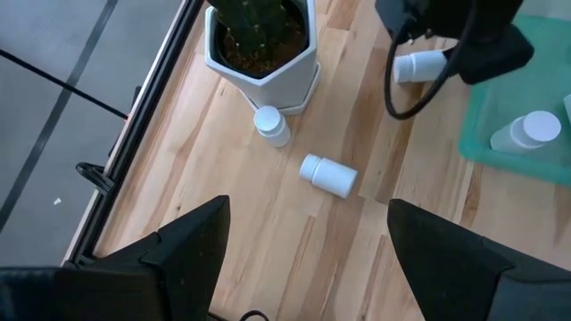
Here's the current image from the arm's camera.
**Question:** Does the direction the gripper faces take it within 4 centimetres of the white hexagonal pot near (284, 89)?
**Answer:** Yes

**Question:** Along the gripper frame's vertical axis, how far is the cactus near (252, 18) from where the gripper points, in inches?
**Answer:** 3.6 inches up

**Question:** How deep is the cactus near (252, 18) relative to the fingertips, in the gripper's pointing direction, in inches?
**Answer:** 8.5 inches

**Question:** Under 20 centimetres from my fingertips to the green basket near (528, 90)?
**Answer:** No

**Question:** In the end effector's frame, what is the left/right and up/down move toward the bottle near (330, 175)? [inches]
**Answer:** 1.8 inches to the right / 3.5 inches down

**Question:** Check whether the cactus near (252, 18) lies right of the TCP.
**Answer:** No

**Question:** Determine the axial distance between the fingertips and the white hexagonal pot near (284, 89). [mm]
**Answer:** 271 millimetres

